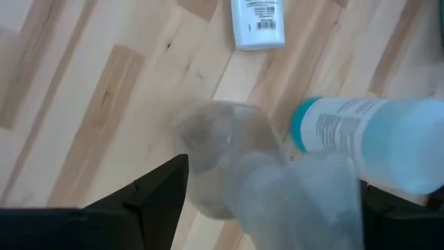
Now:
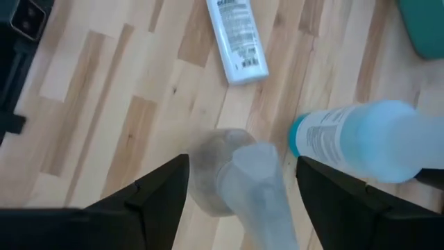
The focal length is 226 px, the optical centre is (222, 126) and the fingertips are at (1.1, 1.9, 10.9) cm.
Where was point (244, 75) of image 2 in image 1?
[256, 39]
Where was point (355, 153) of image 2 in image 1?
[376, 155]
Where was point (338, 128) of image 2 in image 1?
[362, 122]
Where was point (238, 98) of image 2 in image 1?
[244, 66]
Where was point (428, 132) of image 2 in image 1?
out of view
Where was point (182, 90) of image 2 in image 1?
[177, 46]
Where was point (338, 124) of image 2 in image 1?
[363, 118]
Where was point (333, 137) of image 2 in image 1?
[353, 131]
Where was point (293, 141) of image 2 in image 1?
[297, 126]
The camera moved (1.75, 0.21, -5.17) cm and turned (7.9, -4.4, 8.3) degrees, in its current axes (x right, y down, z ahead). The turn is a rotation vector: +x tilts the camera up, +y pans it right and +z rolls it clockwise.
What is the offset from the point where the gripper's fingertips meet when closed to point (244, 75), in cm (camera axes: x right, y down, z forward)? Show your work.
Match in image 1: (256, 39)
Lens distortion: small
Corrected for the turn = (256, 39) rotated by (-7.9, 4.4, -8.3) degrees = (262, 67)
Parallax in x = 262 - 244 = 18 px
Pixels from centre = 262 - 222 = 40 px
Depth = (focal length · move right - pixels from centre · move ahead) / parallax = (226 · 1.75 - 40 · (-5.17)) / 18 = (395.5 - (-206.8)) / 18 = 602.3 / 18 = 33.5 cm
Right of the camera = (x - centre x) · depth / focal length = (244 - 222) · 33.5 / 226 = 3.3 cm
Down from the camera = (y - centre y) · depth / focal length = (75 - 126) · 33.5 / 226 = -7.6 cm
Offset = (right, down, depth) - fingertips = (3.3, -7.6, 33.5) - (1.1, 1.9, 10.9) = (2.2, -9.5, 22.6) cm
Between the fingers? no
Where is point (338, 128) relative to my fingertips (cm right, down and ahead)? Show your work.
Match in image 1: (362, 122)
Lens distortion: small
Corrected for the turn = (362, 122) rotated by (-7.9, 4.4, -8.3) degrees = (387, 131)
Parallax in x = 387 - 338 = 49 px
Pixels from centre = 387 - 222 = 165 px
Depth = (focal length · move right - pixels from centre · move ahead) / parallax = (226 · 1.75 - 165 · (-5.17)) / 49 = (395.5 - (-853.05)) / 49 = 1248.55 / 49 = 25.5 cm
Right of the camera = (x - centre x) · depth / focal length = (338 - 222) · 25.5 / 226 = 13.1 cm
Down from the camera = (y - centre y) · depth / focal length = (128 - 126) · 25.5 / 226 = 0.2 cm
Offset = (right, down, depth) - fingertips = (13.1, 0.2, 25.5) - (1.1, 1.9, 10.9) = (12.0, -1.7, 14.6) cm
Between the fingers? no
